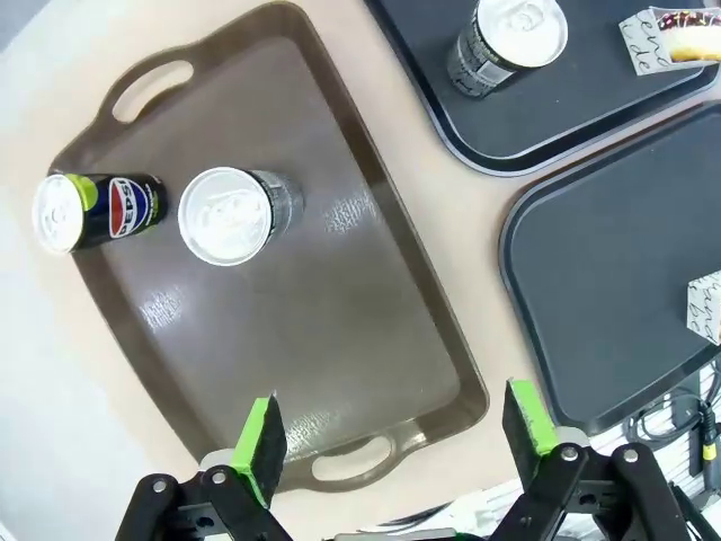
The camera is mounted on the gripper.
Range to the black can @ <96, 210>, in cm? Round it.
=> approx. 21 centimetres
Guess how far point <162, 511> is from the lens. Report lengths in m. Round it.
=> approx. 0.08 metres
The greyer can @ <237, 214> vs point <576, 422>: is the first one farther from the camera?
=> no
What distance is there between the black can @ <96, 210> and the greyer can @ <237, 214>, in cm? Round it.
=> approx. 11 centimetres
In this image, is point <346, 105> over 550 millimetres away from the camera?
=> no
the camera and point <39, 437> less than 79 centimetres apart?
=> yes
